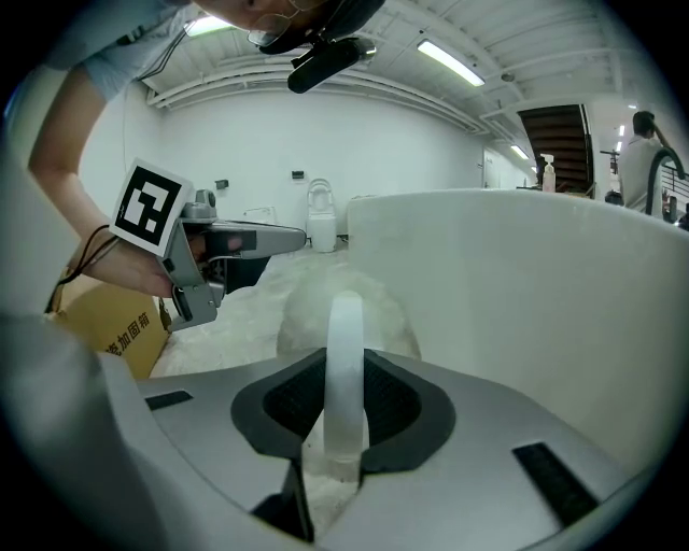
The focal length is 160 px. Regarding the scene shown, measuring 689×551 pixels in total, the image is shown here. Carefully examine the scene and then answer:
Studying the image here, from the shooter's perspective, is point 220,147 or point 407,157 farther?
point 407,157

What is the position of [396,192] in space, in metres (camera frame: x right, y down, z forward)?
(0.927, -1.421, 2.724)

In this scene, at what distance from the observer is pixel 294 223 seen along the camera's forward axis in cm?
247.2

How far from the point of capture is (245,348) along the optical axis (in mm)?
606

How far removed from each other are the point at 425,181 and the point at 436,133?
3.663 ft

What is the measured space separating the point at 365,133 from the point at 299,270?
8.218 ft

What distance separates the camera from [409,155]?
2541 mm

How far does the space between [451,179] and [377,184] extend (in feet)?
6.16

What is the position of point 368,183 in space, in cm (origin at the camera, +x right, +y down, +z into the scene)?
(39.1, -146.7, 254.9)

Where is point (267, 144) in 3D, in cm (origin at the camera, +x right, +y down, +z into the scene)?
(-116.4, -187.7, 194.2)

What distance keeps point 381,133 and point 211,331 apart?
338.7 centimetres

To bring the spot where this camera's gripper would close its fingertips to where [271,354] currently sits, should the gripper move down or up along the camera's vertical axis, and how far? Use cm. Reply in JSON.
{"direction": "down", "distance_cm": 28.7}

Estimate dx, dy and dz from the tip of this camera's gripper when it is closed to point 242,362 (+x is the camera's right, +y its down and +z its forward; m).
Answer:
(-0.401, 0.312, 0.429)

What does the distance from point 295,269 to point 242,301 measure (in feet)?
2.06

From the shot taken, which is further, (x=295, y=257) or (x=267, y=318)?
(x=295, y=257)

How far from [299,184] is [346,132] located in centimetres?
114.5

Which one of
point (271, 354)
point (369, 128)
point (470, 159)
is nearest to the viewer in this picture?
point (271, 354)

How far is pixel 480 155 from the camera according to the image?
2930 mm

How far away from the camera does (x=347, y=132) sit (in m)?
2.17

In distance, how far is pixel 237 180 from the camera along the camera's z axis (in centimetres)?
200.7

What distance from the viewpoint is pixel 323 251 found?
207.5 cm

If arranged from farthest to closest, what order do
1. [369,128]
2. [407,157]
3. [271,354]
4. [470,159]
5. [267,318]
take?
1. [470,159]
2. [407,157]
3. [369,128]
4. [267,318]
5. [271,354]

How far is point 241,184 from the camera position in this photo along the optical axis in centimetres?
204.8

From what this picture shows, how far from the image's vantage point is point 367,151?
2351mm

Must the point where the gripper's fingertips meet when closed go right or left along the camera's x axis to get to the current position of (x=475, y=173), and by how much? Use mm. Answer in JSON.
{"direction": "right", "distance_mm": 3226}

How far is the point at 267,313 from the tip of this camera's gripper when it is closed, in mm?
886

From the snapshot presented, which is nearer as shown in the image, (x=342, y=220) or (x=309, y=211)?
(x=309, y=211)
